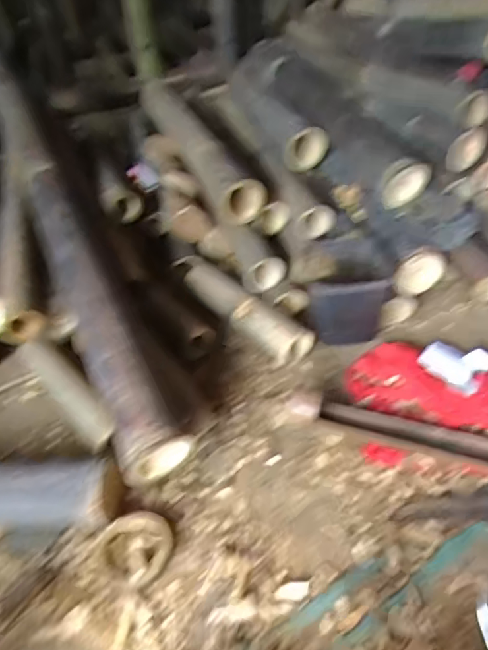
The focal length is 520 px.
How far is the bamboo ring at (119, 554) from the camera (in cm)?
56.8
